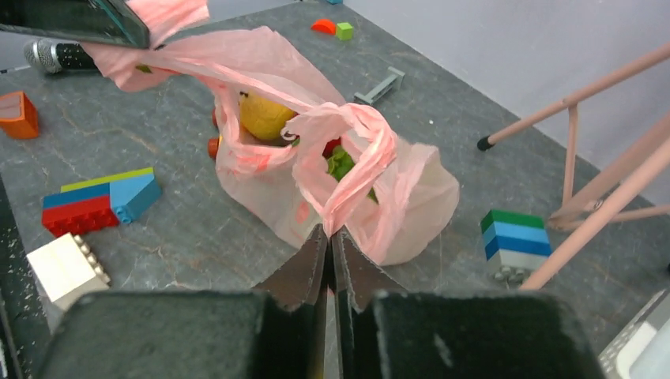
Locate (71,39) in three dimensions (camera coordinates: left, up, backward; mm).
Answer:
(154, 89, -199)

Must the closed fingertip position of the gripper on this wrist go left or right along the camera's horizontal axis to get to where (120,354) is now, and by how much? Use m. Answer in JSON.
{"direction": "left", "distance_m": 0.018}

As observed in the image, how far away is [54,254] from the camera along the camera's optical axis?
32.8 centimetres

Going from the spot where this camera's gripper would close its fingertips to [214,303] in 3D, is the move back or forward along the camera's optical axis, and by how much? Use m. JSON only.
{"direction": "back", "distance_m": 0.116}

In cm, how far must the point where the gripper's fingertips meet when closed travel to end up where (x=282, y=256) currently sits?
25.1

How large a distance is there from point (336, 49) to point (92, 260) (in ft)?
1.789

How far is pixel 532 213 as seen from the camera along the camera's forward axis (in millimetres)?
462

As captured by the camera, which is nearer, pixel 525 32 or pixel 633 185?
pixel 633 185

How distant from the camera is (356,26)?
0.741 m

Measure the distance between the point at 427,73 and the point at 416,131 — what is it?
176 mm

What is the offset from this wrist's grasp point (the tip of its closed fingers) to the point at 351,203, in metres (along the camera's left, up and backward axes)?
(-0.008, 0.012, 0.016)

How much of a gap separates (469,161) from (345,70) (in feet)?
0.922

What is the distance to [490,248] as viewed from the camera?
0.405 metres

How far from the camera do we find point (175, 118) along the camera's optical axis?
50.7 cm

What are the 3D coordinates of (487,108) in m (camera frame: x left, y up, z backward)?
(-0.272, 0.146, -0.601)

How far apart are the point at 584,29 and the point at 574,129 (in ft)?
0.612

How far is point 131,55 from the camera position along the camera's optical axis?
0.686 feet

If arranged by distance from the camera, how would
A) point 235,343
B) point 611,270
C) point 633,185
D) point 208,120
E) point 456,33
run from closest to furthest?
point 235,343 → point 633,185 → point 611,270 → point 208,120 → point 456,33

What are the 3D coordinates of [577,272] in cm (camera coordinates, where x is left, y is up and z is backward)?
(-29.8, -10.0, -41.1)

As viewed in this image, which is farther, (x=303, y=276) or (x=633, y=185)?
(x=633, y=185)

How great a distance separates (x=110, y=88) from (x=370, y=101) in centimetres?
41.2

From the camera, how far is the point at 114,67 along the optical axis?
21.2 cm

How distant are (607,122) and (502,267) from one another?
0.313 m

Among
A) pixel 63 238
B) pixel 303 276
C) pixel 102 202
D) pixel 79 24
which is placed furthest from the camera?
pixel 102 202

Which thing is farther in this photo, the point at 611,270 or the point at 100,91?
the point at 100,91

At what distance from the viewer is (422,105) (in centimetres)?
58.7

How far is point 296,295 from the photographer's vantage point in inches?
2.90
